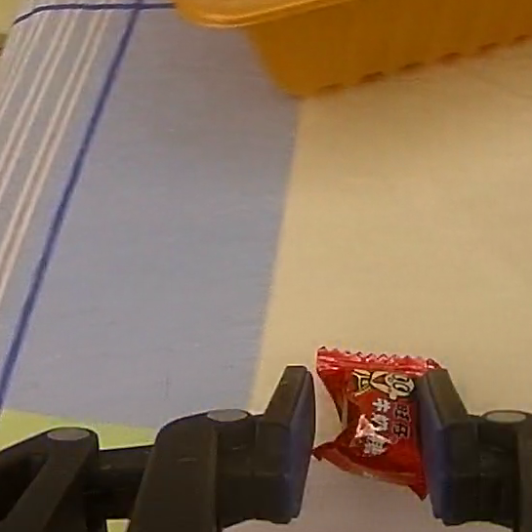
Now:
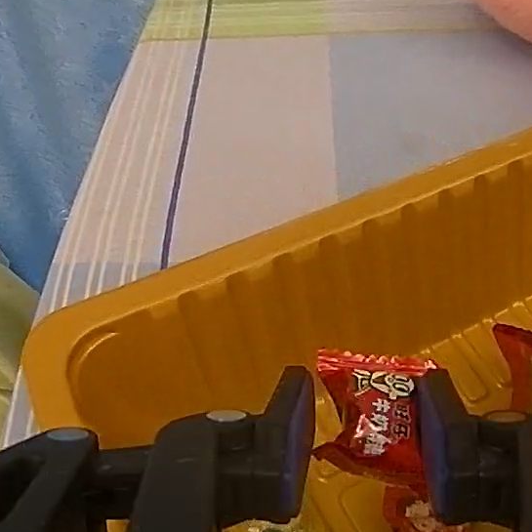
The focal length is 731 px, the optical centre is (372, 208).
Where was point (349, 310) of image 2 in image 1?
out of view
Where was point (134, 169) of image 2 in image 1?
out of view
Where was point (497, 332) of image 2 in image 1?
out of view
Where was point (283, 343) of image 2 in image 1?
out of view
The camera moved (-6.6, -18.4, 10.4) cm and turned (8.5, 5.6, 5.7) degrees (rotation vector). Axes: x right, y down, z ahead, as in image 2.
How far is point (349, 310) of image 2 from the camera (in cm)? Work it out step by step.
Match in image 1: out of view, so can't triangulate
Estimated depth: about 24.5 cm
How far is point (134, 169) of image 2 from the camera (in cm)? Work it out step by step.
Match in image 1: out of view, so can't triangulate
Estimated depth: about 34.3 cm
